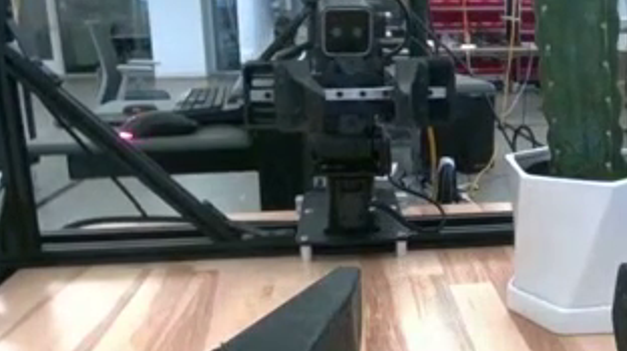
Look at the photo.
Need depth of the surface at (380, 317) from the camera. No need to be exact. Reply in plain English. Somewhere near 63 cm.
Calculate the distance from the surface at (117, 191) to the surface at (493, 327). No need to be exact. Reply in plain English. I'd say 60 cm.
Can you see whether the surface at (117, 191) or the surface at (210, 121) is farther from the camera? Reply in plain English. Looks like the surface at (210, 121).
need distance the surface at (248, 291) to the surface at (109, 149)
No need to be exact. Reply in plain English. About 25 cm, straight-line.
Distance to the surface at (493, 327) exceeds distance to the surface at (352, 281) by how much? No need to be exact. Reply in plain English. Depth difference is 49 cm.
